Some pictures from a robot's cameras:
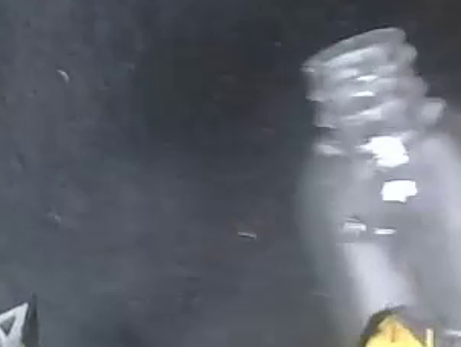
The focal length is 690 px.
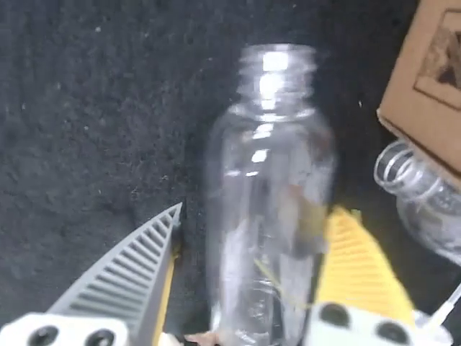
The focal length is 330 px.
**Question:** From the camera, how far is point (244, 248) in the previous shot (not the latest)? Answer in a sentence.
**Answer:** The distance between the lens and point (244, 248) in the previous shot (not the latest) is 0.175 m.

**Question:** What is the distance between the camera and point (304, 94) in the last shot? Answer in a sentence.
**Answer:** The distance between the lens and point (304, 94) in the last shot is 0.119 m.

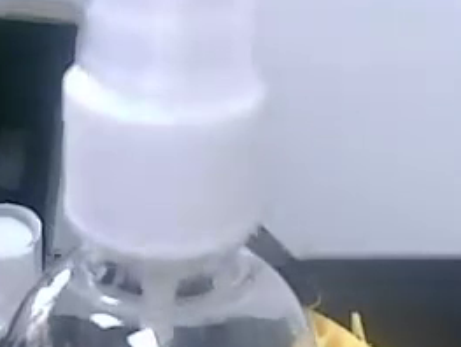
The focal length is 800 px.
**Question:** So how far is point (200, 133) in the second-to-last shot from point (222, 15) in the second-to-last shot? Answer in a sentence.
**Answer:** In the real scene, point (200, 133) in the second-to-last shot and point (222, 15) in the second-to-last shot are separated by 0.042 m, point to point.

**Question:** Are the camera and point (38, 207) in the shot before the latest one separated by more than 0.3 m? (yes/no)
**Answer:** no

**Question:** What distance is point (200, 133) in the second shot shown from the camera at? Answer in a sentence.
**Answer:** The picture puts point (200, 133) in the second shot shown at a depth of 0.127 m.

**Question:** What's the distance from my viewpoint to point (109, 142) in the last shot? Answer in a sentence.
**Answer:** The depth of point (109, 142) in the last shot is 0.082 m.

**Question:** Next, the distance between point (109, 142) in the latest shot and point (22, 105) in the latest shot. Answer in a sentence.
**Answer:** Point (109, 142) in the latest shot and point (22, 105) in the latest shot sit about 1.722 m from each other.

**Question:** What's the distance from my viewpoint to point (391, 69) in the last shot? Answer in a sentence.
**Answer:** By my estimate, point (391, 69) in the last shot is 1.091 m from the camera.

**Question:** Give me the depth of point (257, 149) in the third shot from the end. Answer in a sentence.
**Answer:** From where the picture was taken, point (257, 149) in the third shot from the end is about 0.168 m away.

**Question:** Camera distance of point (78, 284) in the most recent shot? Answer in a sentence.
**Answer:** By my estimate, point (78, 284) in the most recent shot is 0.096 m from the camera.

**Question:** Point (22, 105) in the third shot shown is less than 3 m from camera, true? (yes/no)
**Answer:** yes

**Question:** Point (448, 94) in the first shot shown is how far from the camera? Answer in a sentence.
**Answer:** The distance between the lens and point (448, 94) in the first shot shown is 0.171 m.

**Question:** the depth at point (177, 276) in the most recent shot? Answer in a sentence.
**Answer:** The distance between the lens and point (177, 276) in the most recent shot is 0.091 m.

